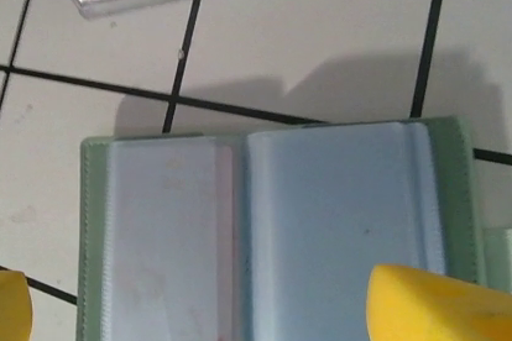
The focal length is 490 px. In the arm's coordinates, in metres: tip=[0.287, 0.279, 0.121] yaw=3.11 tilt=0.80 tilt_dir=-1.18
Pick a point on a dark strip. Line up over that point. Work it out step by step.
Dark strip: pixel (426, 59)
Going straight down, the gripper lands at: (296, 266)
Gap right in the image ≈ 0.053 m
Gap up in the image ≈ 0.075 m
Image right, in the arm's axes = (cos(yaw), sin(yaw)) = (cos(3.11), sin(3.11)) = (-1.000, 0.032)
Image up, in the arm's axes = (-sin(yaw), cos(yaw)) = (-0.032, -1.000)
Move = gap right × image right + gap up × image up = 0.053 × (-1.000, 0.032) + 0.075 × (-0.032, -1.000) = (-0.055, -0.073) m
New position = tip + move = (0.287, 0.279) + (-0.055, -0.073) = (0.232, 0.206) m
Distance to move = √((-0.055)² + (-0.073)²) = 0.091 m
Lined up to begin with (within 0.02 m)? 0.091 ≥ 0.02, so no
